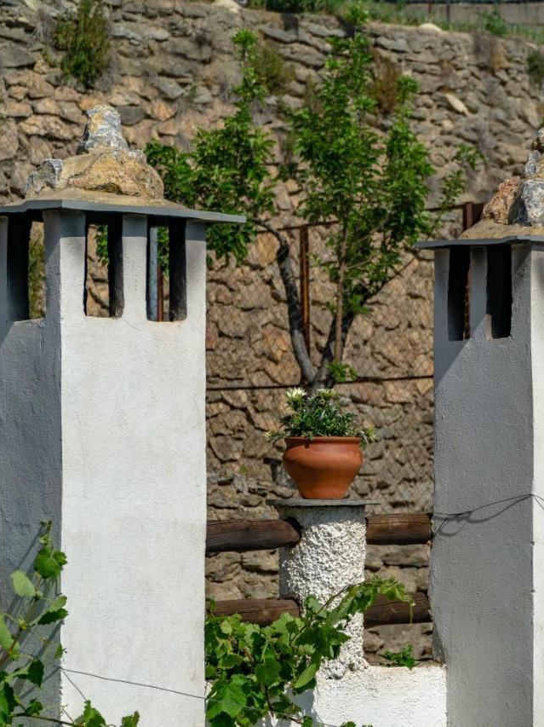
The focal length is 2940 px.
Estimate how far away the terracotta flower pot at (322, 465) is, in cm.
1008.6
